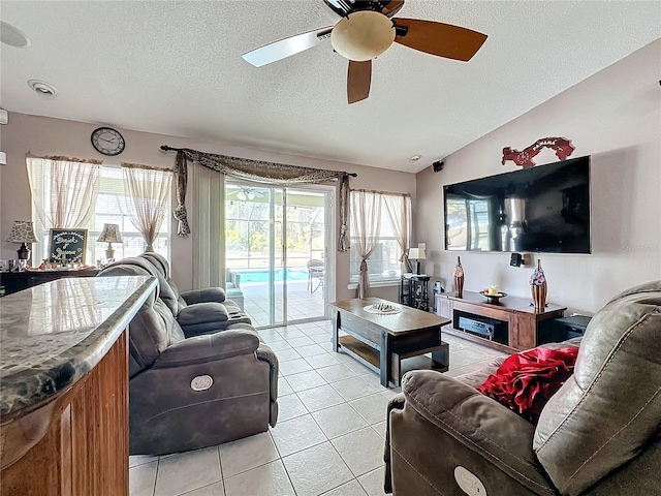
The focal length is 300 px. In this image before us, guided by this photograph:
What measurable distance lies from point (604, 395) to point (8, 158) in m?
4.67

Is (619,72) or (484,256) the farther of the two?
(484,256)

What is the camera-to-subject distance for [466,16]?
236 centimetres

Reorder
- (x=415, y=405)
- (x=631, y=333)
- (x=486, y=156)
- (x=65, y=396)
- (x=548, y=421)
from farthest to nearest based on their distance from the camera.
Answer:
(x=486, y=156) > (x=415, y=405) > (x=548, y=421) > (x=631, y=333) > (x=65, y=396)

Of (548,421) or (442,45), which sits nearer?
(548,421)

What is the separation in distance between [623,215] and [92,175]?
18.3 ft

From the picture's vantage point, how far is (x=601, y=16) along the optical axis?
8.07ft

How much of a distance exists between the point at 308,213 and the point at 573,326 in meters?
3.47

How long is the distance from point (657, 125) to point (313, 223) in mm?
3901

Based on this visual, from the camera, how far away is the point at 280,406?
2355mm

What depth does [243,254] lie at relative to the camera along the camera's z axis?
13.7 feet

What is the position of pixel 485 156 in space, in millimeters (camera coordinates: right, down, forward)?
(2241, -1318, 4363)

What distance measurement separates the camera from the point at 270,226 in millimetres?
4328

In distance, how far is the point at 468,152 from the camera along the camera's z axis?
15.1ft

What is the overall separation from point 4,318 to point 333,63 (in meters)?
2.90

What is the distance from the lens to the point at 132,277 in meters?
1.15

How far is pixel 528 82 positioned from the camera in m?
3.23

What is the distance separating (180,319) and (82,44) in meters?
2.25

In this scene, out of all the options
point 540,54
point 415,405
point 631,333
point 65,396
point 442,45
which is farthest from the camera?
point 540,54

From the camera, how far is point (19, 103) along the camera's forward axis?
292 cm

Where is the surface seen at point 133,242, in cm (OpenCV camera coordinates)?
(-230, -7, 354)

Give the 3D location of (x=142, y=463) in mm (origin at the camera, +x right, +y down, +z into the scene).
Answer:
(-1097, 1253, 1761)

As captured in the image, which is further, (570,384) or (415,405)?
(415,405)
